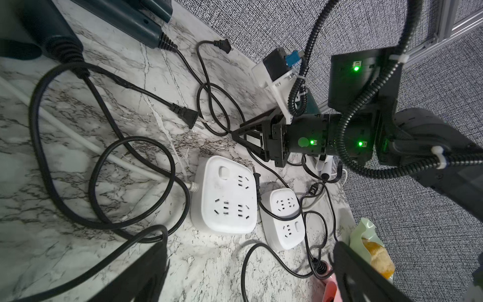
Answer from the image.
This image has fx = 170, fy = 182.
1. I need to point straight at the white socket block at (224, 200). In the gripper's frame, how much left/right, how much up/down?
Left by 3 cm, down by 6 cm
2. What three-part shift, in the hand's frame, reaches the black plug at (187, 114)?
Left by 9 cm, up by 2 cm, forward by 18 cm
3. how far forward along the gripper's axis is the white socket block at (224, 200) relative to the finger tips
Roughly 11 cm
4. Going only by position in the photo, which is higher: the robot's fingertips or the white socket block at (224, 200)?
The white socket block at (224, 200)
